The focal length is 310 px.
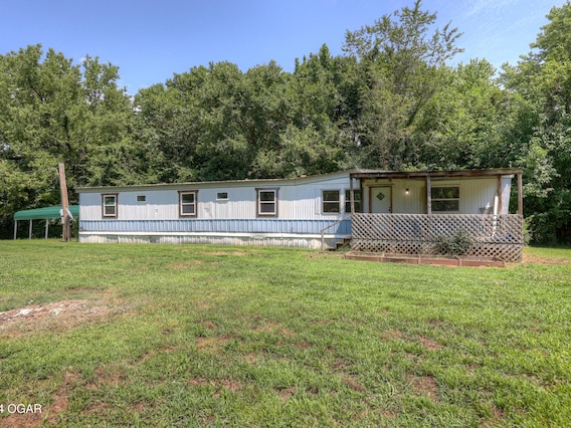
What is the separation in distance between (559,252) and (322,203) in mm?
8006

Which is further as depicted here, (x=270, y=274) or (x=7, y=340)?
(x=270, y=274)

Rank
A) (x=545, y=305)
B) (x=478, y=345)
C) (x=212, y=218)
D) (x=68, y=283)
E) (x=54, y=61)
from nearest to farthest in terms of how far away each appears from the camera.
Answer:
(x=478, y=345) → (x=545, y=305) → (x=68, y=283) → (x=212, y=218) → (x=54, y=61)

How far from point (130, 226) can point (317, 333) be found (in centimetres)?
1359

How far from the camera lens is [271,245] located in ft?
41.5

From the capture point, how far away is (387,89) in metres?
16.4

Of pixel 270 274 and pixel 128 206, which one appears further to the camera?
pixel 128 206

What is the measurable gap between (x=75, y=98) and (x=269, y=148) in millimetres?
16417

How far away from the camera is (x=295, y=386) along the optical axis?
2.50 meters

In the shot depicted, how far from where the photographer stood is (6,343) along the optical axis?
3.35 meters

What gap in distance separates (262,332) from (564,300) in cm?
445

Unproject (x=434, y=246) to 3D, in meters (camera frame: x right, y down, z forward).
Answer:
(4.35, 0.95, 8.86)

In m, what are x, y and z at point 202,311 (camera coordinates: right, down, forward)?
(-1.14, 1.35, 4.24)

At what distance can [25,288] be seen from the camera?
561cm

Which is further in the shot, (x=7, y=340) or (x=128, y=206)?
(x=128, y=206)

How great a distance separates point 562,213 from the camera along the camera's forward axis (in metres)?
12.2

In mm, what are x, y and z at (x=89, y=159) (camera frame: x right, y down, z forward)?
(-13487, -3783, 21357)

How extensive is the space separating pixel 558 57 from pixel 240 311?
19.2 metres

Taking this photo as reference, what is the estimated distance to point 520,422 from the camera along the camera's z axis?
203cm

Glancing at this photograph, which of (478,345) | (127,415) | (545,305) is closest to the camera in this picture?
(127,415)

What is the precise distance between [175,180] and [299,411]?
2067 centimetres

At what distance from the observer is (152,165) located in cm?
2142

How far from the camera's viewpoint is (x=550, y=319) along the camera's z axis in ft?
12.2
